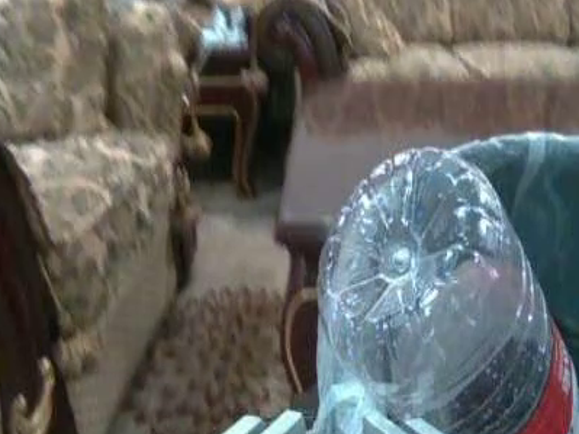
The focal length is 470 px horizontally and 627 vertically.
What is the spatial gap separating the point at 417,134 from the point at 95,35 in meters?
0.86

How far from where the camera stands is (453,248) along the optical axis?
17.6 cm

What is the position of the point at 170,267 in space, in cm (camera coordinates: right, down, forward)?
(-35.3, 11.4, 140.3)

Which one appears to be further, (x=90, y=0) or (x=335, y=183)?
(x=90, y=0)

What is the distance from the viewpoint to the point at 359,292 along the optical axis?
0.611ft

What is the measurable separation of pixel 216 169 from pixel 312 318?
4.808 feet

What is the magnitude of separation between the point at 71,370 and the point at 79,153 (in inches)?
17.04

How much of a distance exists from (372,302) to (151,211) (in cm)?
100.1

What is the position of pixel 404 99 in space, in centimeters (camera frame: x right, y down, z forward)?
(29.8, -22.8, 123.2)

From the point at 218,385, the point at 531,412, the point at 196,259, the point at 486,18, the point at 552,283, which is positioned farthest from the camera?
the point at 486,18

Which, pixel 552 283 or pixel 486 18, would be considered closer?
pixel 552 283

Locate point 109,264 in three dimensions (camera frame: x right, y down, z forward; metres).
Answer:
(-0.355, 0.071, 0.934)

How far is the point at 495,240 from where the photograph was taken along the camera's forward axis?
0.17 metres

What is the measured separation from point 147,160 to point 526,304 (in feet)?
3.52

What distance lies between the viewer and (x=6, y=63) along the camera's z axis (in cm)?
122.7

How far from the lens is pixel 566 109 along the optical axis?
1.11 m

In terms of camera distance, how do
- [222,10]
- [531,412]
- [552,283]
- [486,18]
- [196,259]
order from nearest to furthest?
[531,412] → [552,283] → [196,259] → [222,10] → [486,18]

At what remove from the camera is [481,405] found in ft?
0.53

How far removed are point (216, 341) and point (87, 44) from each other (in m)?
0.69

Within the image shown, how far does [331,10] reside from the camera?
1902mm

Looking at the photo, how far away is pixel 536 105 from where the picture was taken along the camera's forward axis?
1150 millimetres

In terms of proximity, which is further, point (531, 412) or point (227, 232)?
point (227, 232)

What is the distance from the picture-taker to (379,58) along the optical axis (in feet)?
6.20
